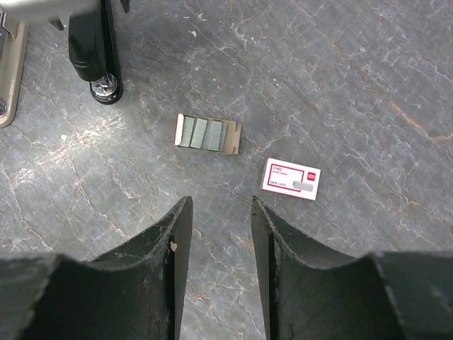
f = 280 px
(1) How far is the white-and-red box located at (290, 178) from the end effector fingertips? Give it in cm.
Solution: 20.7
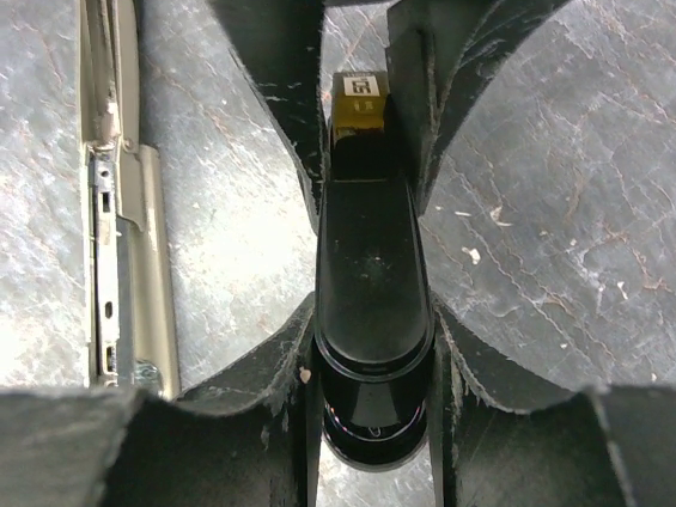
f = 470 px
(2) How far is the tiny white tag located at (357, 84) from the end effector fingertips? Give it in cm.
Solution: 8.7
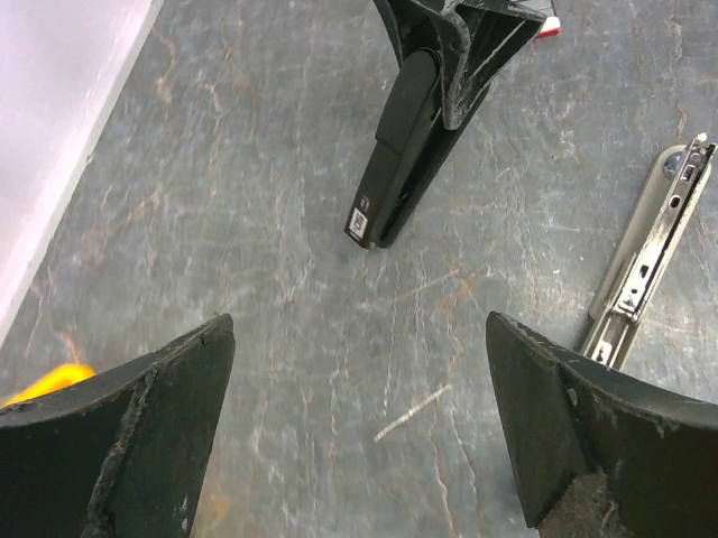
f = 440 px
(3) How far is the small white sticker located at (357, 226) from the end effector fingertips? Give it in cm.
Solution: 18.3
